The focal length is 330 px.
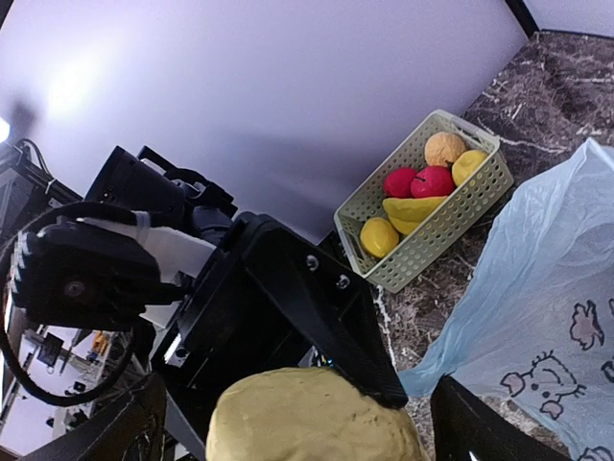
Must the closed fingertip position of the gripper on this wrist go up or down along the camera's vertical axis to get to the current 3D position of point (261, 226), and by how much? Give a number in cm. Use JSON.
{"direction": "up", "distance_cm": 5.4}

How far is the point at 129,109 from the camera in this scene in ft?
1.865

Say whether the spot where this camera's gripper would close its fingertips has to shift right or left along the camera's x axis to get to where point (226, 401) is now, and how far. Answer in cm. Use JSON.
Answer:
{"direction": "left", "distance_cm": 2.1}

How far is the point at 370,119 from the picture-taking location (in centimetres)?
64.3

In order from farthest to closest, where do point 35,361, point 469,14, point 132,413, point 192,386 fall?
1. point 35,361
2. point 469,14
3. point 192,386
4. point 132,413

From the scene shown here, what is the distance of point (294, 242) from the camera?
12.5 cm

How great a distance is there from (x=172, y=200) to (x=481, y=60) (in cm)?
72.7

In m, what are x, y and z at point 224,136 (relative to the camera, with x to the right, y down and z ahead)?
(-0.146, -0.188, 0.629)

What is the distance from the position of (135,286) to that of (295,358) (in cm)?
8.6

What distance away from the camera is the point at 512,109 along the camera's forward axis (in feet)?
1.620

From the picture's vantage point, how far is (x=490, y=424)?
6.1cm

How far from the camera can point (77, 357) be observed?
2.520m

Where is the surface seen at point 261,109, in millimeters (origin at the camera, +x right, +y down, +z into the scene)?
(-72, -236, 611)

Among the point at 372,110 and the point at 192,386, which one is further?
the point at 372,110

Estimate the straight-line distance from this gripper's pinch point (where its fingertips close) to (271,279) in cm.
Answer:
4.3

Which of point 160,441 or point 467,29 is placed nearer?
point 160,441

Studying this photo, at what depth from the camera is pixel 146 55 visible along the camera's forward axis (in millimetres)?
521

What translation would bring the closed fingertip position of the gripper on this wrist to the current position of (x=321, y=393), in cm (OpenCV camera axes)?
(0.6, -0.6, -0.9)

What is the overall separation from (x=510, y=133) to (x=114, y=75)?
747mm

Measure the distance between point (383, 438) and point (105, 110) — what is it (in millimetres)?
706

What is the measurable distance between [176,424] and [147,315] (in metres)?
0.054

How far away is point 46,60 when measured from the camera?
18.75 inches

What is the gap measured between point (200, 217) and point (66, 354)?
3.382m

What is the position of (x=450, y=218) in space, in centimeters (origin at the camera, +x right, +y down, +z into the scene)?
(21.8, -1.8, 43.7)

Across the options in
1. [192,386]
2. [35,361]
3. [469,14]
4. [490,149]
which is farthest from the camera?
[35,361]

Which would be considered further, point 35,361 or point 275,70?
point 35,361

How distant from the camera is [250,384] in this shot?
9.0 cm
